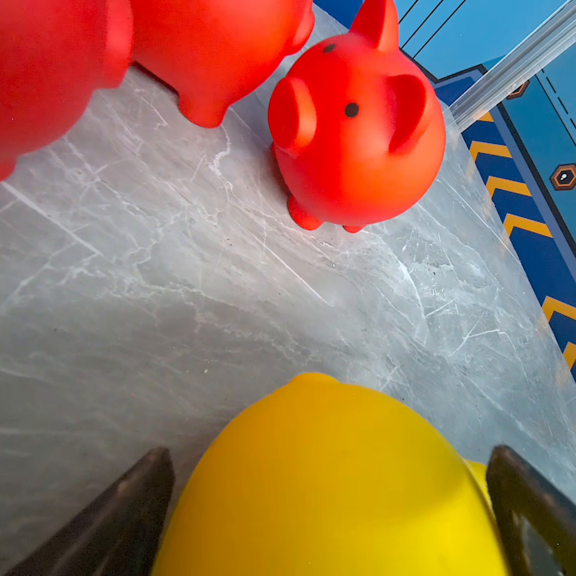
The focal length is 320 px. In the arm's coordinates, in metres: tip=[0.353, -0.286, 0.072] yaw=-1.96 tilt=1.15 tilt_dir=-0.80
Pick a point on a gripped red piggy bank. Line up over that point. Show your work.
Gripped red piggy bank: pixel (356, 118)
Spot straight below the gripper: (332, 465)
Error right in the image ≈ 0.007 m
Error up in the image ≈ 0.142 m
Image right, in the arm's axes = (cos(yaw), sin(yaw)) = (cos(-1.96), sin(-1.96)) = (-0.379, -0.925)
Image up, in the arm's axes = (-sin(yaw), cos(yaw)) = (0.925, -0.379)
Move = error right * image right + error up * image up = 0.007 * (-0.379, -0.925) + 0.142 * (0.925, -0.379) = (0.129, -0.060) m
New position = tip + move = (0.353, -0.286) + (0.129, -0.060) = (0.482, -0.346) m
Length of the move = sqrt(0.129^2 + (-0.060)^2) = 0.142 m
Lined up before the move (within 0.02 m)? 0.142 >= 0.02, so no
